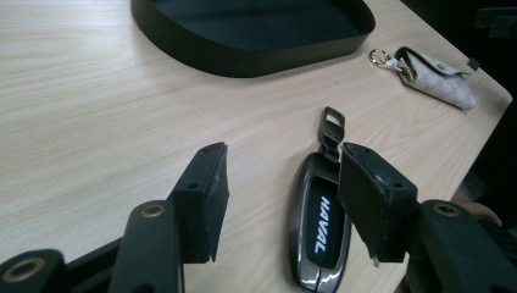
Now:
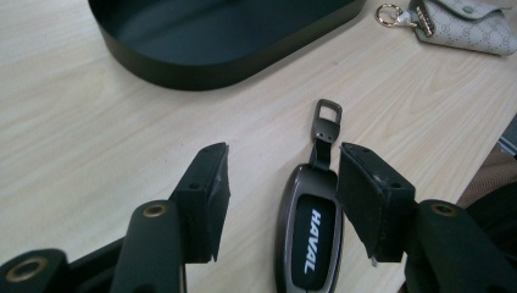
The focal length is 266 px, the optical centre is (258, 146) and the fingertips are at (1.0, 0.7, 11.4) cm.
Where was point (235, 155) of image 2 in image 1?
[249, 137]
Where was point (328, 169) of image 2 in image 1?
[337, 161]
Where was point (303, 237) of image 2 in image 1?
[314, 219]
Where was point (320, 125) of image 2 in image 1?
[327, 126]
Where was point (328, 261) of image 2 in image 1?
[339, 244]
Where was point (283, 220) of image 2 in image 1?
[296, 199]
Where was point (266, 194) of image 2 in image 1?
[276, 177]
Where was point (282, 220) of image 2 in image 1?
[294, 199]
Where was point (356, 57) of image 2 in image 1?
[354, 83]
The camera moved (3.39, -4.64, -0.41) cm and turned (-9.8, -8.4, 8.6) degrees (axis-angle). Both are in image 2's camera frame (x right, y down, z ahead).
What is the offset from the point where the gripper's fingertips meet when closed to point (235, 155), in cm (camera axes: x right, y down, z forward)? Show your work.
Same point in image 1: (249, 137)
Lens distortion: small
Corrected for the turn = (249, 137) rotated by (9.8, 8.4, -8.6) degrees = (284, 89)
Parallax in y = 89 - 155 = -66 px
Pixels from centre = 89 - 146 = -57 px
Depth = (focal length * move down - pixels from centre * move ahead) / parallax = (266 * (-4.64) - (-57) * (-0.41)) / (-66) = (-1234.24 - 23.37) / (-66) = -1257.61 / (-66) = 19.1 cm
Right of the camera = (x - centre x) * depth / focal length = (235 - 258) * 19.1 / 266 = -1.7 cm
Down from the camera = (y - centre y) * depth / focal length = (155 - 146) * 19.1 / 266 = 0.6 cm
From the fingertips = (right, down, depth) - fingertips = (-1.7, 0.6, 19.1) - (1.0, 0.7, 11.4) = (-2.7, -0.1, 7.7) cm
Between the fingers? no
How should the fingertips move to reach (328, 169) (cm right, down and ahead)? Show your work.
Same point in image 1: (337, 161)
Lens distortion: small
Corrected for the turn = (337, 161) rotated by (9.8, 8.4, -8.6) degrees = (381, 99)
Parallax in y = 99 - 169 = -70 px
Pixels from centre = 99 - 146 = -47 px
Depth = (focal length * move down - pixels from centre * move ahead) / parallax = (266 * (-4.64) - (-47) * (-0.41)) / (-70) = (-1234.24 - 19.27) / (-70) = -1253.51 / (-70) = 17.9 cm
Right of the camera = (x - centre x) * depth / focal length = (328 - 258) * 17.9 / 266 = 4.7 cm
Down from the camera = (y - centre y) * depth / focal length = (169 - 146) * 17.9 / 266 = 1.5 cm
From the fingertips = (right, down, depth) - fingertips = (4.7, 1.5, 17.9) - (1.0, 0.7, 11.4) = (3.7, 0.8, 6.5) cm
Between the fingers? no
